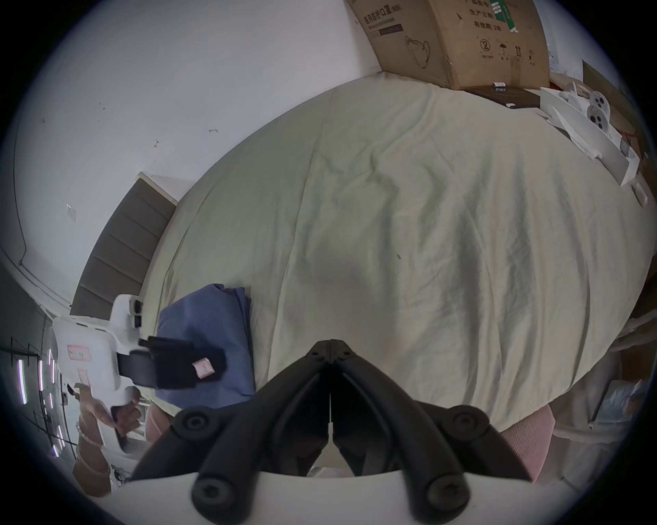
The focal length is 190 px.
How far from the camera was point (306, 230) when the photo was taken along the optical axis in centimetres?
25.8

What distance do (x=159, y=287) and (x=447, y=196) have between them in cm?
75.8

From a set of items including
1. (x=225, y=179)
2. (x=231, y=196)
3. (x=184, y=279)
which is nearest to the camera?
(x=184, y=279)

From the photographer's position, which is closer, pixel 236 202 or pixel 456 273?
pixel 456 273

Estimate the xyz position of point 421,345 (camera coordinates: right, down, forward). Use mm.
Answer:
(77, 68, 139)

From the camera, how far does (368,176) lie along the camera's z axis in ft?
0.837

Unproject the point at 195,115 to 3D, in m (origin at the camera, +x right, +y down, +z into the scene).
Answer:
(-0.705, -0.784, 0.669)

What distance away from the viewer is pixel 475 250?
148mm

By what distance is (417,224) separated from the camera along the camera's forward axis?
0.189 metres

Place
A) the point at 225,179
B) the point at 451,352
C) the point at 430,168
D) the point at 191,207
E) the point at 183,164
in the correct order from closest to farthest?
the point at 451,352 < the point at 430,168 < the point at 225,179 < the point at 191,207 < the point at 183,164

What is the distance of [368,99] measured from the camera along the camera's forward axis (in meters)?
0.422

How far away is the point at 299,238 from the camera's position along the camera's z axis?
10.12 inches

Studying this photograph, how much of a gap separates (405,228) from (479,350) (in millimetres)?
138

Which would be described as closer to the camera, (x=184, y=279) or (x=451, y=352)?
(x=451, y=352)

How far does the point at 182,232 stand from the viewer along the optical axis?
573 mm

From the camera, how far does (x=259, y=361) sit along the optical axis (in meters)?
0.198

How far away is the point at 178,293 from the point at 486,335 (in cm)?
54.6

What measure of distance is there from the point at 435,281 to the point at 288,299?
0.156m

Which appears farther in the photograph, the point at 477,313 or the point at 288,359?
the point at 288,359

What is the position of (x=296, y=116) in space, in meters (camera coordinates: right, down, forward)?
(-0.128, -0.581, 0.623)

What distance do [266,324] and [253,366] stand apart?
0.056 meters

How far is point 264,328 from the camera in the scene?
215mm

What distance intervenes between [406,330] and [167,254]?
2.620ft
